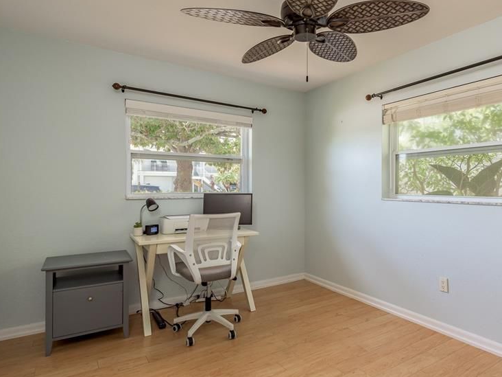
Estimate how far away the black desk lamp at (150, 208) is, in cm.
313.7
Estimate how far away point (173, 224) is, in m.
3.088
